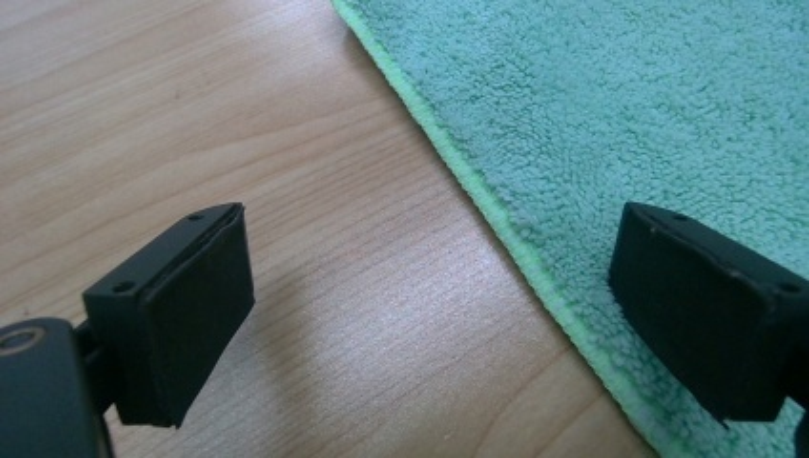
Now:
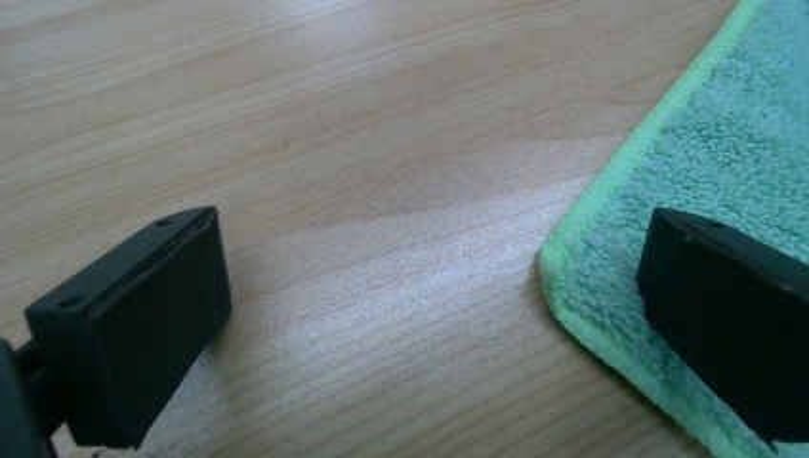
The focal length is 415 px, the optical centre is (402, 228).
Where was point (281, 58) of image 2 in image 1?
[177, 36]
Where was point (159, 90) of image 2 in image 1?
[80, 72]
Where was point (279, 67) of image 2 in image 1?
[175, 43]
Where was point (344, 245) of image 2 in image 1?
[217, 162]
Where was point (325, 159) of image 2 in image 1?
[206, 103]
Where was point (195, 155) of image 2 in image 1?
[106, 114]
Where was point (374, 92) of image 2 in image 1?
[249, 50]
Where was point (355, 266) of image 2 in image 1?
[225, 175]
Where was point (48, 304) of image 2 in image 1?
on the gripper
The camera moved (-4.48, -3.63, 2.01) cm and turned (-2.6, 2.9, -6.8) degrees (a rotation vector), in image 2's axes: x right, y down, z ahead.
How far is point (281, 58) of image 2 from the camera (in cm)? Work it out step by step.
Match in image 1: (177, 36)
Lens distortion: small
Without the rotation = (177, 36) rotated by (2.6, -2.9, 6.8) degrees = (170, -21)
Disparity in x = 170 - 281 = -111 px
Pixels from centre = 170 - 402 = -232 px
Depth = (focal length × move right - pixels from centre × move ahead) / disparity = (415 × (-4.48) - (-232) × 2.01) / (-111) = (-1859.2 - (-466.32)) / (-111) = -1392.88 / (-111) = 12.5 cm
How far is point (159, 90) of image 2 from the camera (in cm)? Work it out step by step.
Match in image 1: (80, 72)
Lens distortion: small
Without the rotation = (80, 72) rotated by (2.6, -2.9, 6.8) degrees = (61, 2)
Disparity in x = 61 - 159 = -98 px
Pixels from centre = 61 - 402 = -341 px
Depth = (focal length × move right - pixels from centre × move ahead) / disparity = (415 × (-4.48) - (-341) × 2.01) / (-98) = (-1859.2 - (-685.41)) / (-98) = -1173.79 / (-98) = 12.0 cm
